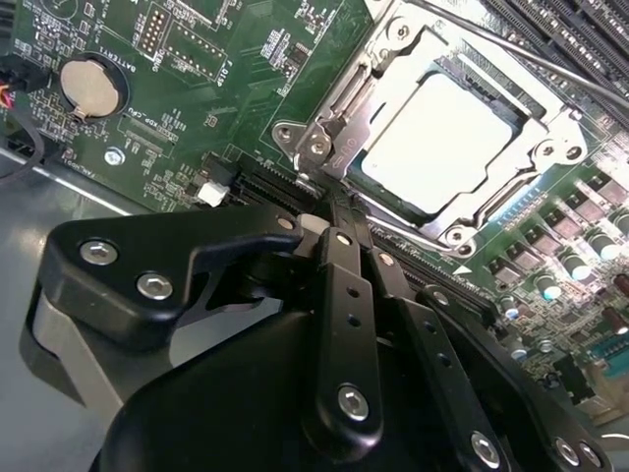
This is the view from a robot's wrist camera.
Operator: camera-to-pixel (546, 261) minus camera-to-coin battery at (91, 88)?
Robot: 4.0 cm
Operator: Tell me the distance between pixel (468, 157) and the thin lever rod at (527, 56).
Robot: 3.7 cm
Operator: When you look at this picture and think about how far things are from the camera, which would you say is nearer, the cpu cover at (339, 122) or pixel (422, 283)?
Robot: the cpu cover at (339, 122)
